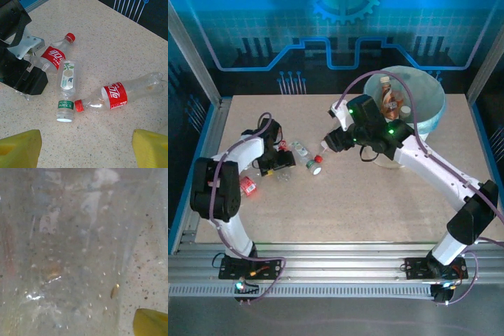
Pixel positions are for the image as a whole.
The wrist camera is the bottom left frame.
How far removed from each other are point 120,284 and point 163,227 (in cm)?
4.7

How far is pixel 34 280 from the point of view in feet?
0.389

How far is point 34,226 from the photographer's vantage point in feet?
0.351

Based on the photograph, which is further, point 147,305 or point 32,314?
point 147,305

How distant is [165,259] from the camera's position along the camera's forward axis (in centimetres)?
13.9

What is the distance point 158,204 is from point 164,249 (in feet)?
0.101

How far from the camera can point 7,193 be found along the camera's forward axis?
0.318 feet

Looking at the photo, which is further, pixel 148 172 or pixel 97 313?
pixel 97 313

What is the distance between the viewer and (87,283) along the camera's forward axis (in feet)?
0.425

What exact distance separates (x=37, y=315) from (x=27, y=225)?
6.3 centimetres

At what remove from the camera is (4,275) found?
0.112 metres

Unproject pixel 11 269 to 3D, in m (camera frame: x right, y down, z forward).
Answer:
(-0.044, 0.011, 0.112)

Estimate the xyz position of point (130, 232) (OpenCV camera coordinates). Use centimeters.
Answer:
(2.8, -1.2, 12.5)

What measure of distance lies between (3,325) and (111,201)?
107 millimetres

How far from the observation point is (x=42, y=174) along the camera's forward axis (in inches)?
3.89

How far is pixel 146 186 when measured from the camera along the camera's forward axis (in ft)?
0.385

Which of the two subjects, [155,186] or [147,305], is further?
[147,305]

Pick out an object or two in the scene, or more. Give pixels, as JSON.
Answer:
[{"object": "clear bottle", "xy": [65, 254]}]
